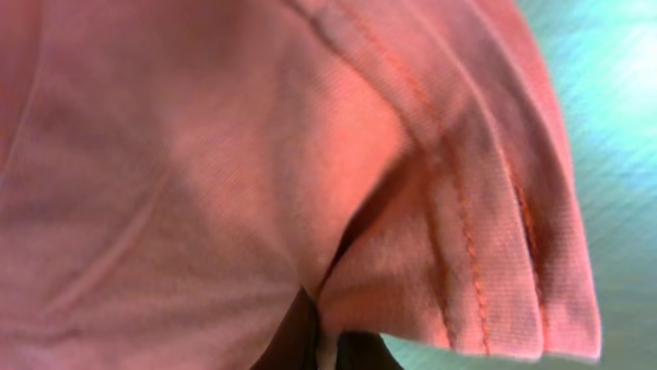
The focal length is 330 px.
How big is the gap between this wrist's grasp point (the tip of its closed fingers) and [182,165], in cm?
5.8

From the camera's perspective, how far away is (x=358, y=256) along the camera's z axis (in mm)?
90

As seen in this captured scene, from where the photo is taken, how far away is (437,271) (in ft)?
0.284

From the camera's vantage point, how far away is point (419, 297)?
8.7 cm

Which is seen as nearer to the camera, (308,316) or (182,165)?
(308,316)

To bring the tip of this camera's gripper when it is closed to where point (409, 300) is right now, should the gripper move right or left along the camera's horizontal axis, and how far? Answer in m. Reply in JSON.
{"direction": "right", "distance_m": 0.022}

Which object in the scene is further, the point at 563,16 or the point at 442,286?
the point at 442,286

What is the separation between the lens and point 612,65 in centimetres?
6.7

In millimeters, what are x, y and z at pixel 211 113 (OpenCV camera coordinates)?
(-31, -19, 92)

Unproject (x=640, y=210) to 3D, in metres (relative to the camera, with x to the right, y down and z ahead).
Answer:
(0.072, 0.006, 0.076)

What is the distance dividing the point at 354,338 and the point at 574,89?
0.069 metres

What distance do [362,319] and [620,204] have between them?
0.066m

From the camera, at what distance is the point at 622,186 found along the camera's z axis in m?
0.075

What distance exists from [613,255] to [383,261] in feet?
0.184

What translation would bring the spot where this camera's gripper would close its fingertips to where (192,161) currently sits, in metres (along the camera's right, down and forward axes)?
(-0.039, -0.041, 0.003)

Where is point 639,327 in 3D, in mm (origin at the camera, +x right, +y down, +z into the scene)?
(82, 37, 87)

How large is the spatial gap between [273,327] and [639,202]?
0.103m

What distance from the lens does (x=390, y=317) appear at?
0.086 meters

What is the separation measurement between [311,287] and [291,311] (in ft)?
0.069

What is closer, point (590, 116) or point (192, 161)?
point (590, 116)

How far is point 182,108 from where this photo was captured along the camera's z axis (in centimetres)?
9.3

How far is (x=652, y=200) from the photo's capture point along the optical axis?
2.94 inches

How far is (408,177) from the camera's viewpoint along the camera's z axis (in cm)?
8.7
